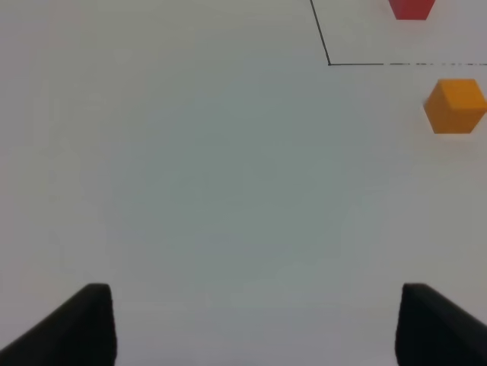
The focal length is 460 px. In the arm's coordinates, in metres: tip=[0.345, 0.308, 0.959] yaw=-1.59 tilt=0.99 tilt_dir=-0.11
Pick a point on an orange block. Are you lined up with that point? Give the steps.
Orange block: at (455, 106)
Spot straight below the gripper: below the image
Error right in the image ~ 0.231 m
Error up in the image ~ 0.272 m
Image right, in the arm's axes = (cos(yaw), sin(yaw)) = (cos(-1.59), sin(-1.59)) = (-0.019, -1.000)
Image up, in the arm's axes = (-sin(yaw), cos(yaw)) = (1.000, -0.019)
Move = error right * image right + error up * image up = 0.231 * (-0.019, -1.000) + 0.272 * (1.000, -0.019) = (0.268, -0.236) m
Goal = tip + move = (0.345, 0.308) + (0.268, -0.236) = (0.613, 0.072) m
Length of the move = sqrt(0.268**2 + (-0.236)**2) = 0.357 m
Lined up (within 0.02 m)? 0.357 >= 0.02, so no
